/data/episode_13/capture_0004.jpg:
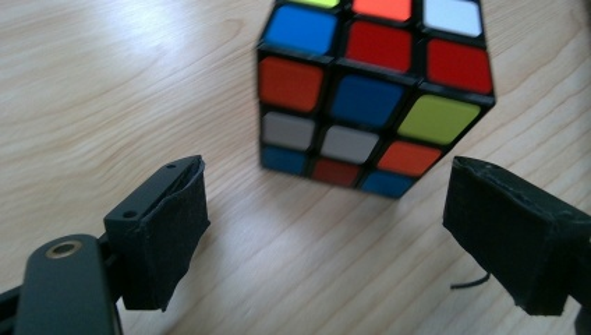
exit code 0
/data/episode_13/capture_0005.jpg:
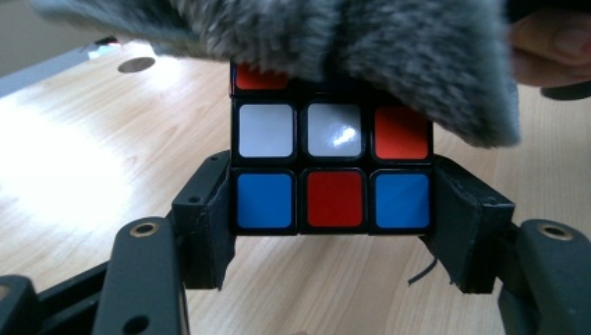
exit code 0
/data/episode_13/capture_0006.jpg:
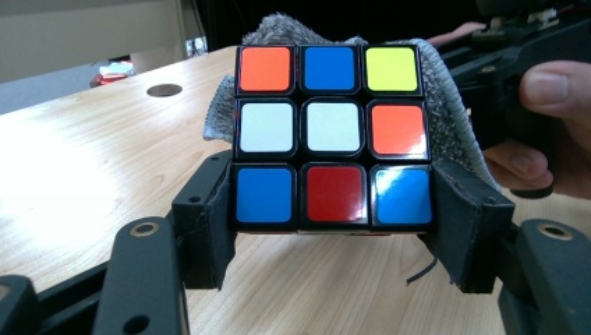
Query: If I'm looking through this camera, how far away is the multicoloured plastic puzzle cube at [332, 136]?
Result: 90 millimeters
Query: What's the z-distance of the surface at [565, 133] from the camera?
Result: 169 millimeters
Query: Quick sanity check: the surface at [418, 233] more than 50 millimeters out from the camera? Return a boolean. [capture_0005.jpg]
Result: True
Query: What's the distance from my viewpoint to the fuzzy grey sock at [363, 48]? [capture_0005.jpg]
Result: 86 millimeters
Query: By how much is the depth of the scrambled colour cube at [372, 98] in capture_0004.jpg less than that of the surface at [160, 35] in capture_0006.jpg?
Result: 1622 millimeters
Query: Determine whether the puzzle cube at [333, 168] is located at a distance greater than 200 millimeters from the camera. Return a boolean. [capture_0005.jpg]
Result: False
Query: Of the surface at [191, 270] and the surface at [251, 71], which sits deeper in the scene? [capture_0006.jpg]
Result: The surface at [251, 71]
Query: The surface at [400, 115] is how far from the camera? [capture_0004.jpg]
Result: 81 millimeters
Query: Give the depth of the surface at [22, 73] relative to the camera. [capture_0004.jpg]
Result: 131 millimeters
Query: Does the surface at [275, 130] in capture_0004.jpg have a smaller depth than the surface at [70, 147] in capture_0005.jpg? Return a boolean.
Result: True
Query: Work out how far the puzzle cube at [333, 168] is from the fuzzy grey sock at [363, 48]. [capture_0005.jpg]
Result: 35 millimeters
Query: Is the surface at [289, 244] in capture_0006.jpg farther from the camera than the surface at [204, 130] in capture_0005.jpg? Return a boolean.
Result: False
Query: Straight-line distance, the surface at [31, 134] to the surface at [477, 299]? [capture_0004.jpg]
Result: 175 millimeters
